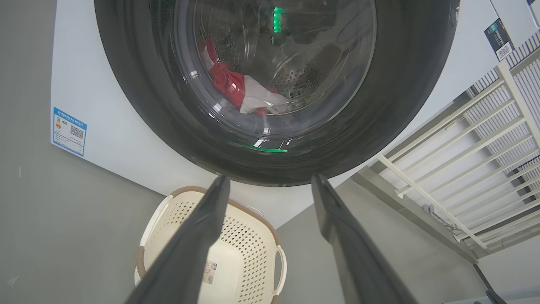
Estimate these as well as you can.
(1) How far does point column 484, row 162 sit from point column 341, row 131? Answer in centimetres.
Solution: A string stretched from point column 341, row 131 to point column 484, row 162 would measure 158.0 centimeters.
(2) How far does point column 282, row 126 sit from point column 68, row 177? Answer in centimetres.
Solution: A string stretched from point column 68, row 177 to point column 282, row 126 would measure 50.5 centimeters.
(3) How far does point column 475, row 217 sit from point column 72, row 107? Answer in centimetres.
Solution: A string stretched from point column 72, row 107 to point column 475, row 217 would measure 242.6 centimeters.
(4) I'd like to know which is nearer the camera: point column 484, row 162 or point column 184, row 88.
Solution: Of point column 484, row 162 and point column 184, row 88, the shallower in depth is point column 184, row 88.
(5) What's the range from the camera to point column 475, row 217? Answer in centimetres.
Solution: As far as I can tell, point column 475, row 217 is 155.5 centimeters from the camera.
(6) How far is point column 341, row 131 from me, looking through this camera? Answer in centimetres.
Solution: The distance between the lens and point column 341, row 131 is 36.1 centimeters.
